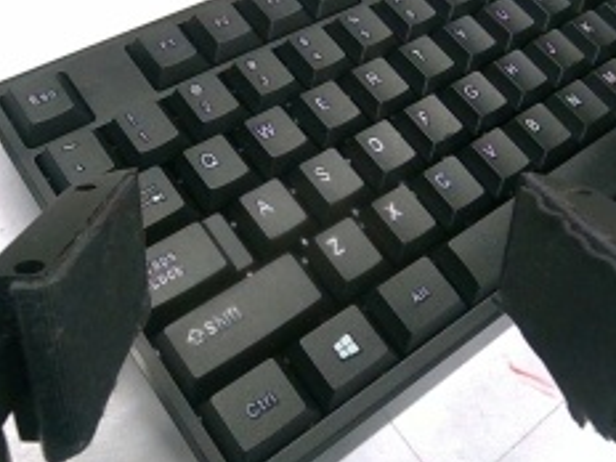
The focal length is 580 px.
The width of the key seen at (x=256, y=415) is 0.8 inches.
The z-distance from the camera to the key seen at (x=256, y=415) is 4.9 inches.
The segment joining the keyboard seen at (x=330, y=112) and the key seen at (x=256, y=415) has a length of 3.3 inches.
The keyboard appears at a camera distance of 6.3 inches.
